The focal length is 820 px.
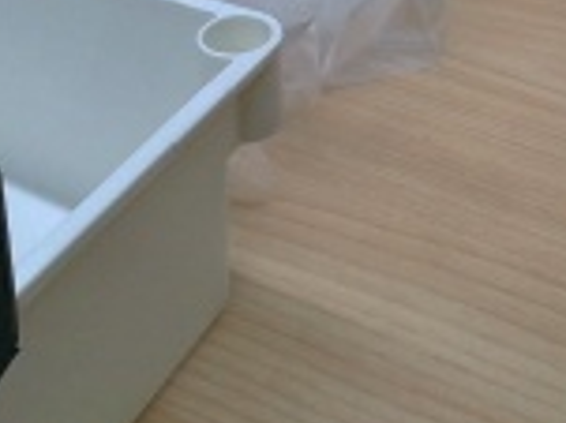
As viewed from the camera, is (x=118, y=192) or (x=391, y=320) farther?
(x=391, y=320)

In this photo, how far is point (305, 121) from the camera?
285mm

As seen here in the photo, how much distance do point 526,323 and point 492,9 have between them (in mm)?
158

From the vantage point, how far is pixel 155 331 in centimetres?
19.2

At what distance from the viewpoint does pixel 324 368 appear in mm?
214

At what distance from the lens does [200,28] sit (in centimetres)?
18.9

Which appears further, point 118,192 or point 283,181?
point 283,181

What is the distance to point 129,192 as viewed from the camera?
14.6 centimetres

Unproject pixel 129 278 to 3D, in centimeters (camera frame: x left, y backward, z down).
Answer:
(3.1, -16.9, 1.3)

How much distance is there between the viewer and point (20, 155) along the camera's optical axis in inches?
10.08

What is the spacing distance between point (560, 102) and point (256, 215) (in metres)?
0.117

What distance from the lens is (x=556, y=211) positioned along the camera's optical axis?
248mm

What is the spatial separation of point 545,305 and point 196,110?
11.8 cm

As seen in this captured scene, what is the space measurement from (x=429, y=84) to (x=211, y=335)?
13.0 centimetres

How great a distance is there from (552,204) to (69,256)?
164 millimetres

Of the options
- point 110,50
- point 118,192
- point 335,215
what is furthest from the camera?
point 335,215

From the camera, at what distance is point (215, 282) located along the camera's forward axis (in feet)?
0.697

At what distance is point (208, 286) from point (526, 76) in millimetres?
155

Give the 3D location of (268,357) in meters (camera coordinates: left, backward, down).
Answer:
(0.004, -0.218, 0.038)

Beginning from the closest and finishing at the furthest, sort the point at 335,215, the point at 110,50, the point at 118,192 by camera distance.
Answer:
the point at 118,192 → the point at 110,50 → the point at 335,215

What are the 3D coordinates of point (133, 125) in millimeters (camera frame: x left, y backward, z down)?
(40, -220, -24)

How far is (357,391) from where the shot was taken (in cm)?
20.9
